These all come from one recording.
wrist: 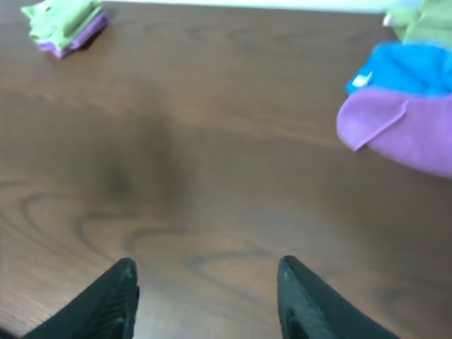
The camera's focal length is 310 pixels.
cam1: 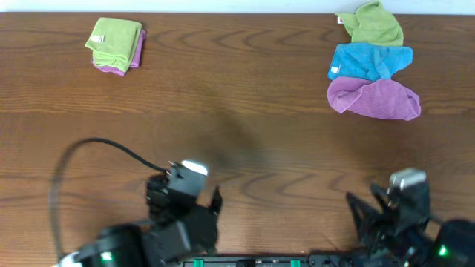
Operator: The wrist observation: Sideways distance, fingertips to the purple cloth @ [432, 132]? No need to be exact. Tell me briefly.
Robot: Relative to the jaws, the side-to-side position of the purple cloth @ [432, 132] is 30 cm right.
